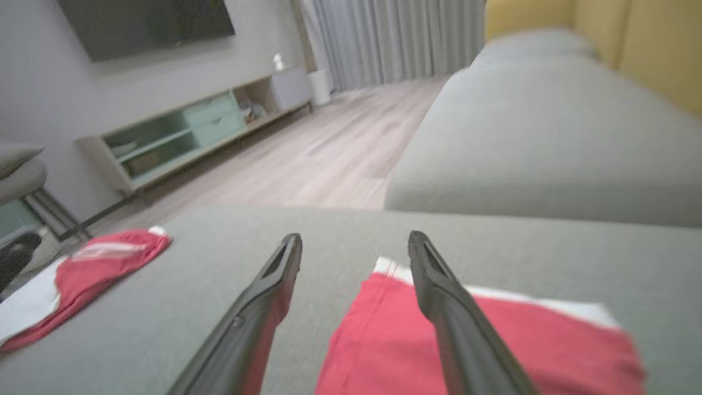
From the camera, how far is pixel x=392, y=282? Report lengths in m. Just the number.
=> 0.198
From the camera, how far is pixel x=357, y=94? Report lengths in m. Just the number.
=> 3.359
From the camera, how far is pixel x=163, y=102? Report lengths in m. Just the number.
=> 2.032
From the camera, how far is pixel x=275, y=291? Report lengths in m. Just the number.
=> 0.083
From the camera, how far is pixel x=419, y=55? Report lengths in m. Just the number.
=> 3.134
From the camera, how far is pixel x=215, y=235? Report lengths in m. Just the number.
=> 0.429
